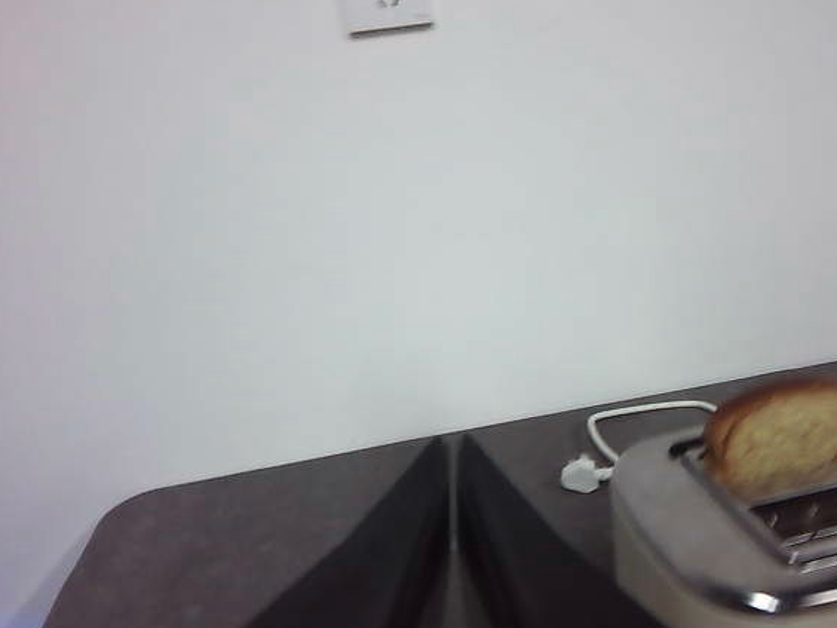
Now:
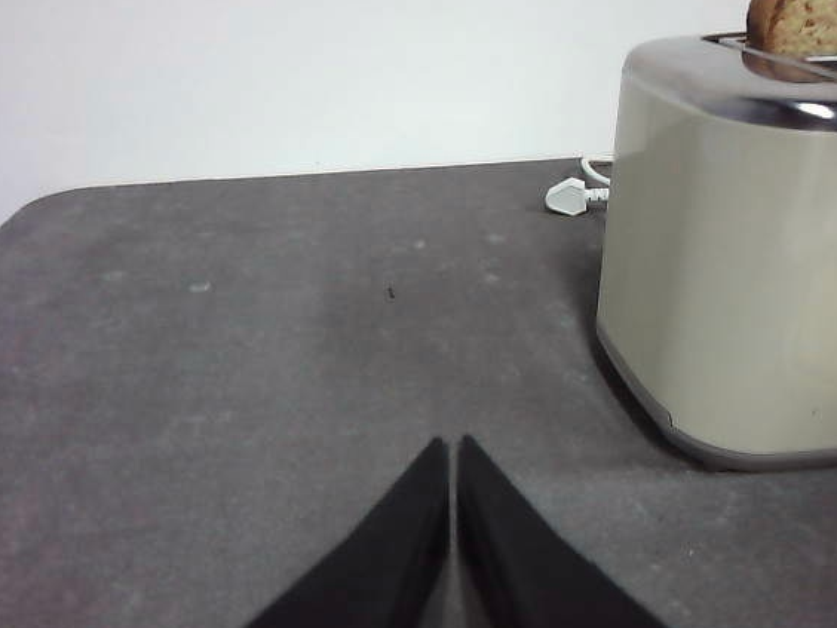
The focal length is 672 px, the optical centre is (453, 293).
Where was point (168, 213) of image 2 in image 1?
[229, 519]
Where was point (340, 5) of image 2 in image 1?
[366, 315]
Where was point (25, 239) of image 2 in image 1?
[109, 568]
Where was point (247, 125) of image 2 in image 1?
[291, 419]
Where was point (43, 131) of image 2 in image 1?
[116, 449]
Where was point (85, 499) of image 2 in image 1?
out of view
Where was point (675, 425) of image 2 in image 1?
out of view
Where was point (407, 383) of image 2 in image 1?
out of view
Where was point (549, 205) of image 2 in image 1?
[565, 485]
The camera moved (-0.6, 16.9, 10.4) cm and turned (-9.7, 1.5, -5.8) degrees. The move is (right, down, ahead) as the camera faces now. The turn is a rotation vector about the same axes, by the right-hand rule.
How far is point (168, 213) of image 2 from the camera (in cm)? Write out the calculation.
Match in image 1: (229, 519)
Lens distortion: small
Without the rotation = (229, 519) rotated by (9.7, -1.5, 5.8) degrees = (203, 376)
Disparity in y = 376 - 213 = 163 px
Pixels from centre = 376 - 293 = 83 px
Depth = (focal length * move down - pixels from centre * move ahead) / disparity = (672 * 16.9 - 83 * 10.4) / 163 = (11356.8 - 863.2) / 163 = 10493.6 / 163 = 64.4 cm
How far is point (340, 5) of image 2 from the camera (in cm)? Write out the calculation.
Match in image 1: (366, 315)
Lens distortion: small
Without the rotation = (366, 315) rotated by (9.7, -1.5, 5.8) degrees = (351, 191)
Disparity in y = 191 - 5 = 186 px
Pixels from centre = 191 - 293 = -102 px
Depth = (focal length * move down - pixels from centre * move ahead) / disparity = (672 * 16.9 - (-102) * 10.4) / 186 = (11356.8 - (-1060.8)) / 186 = 12417.6 / 186 = 66.8 cm
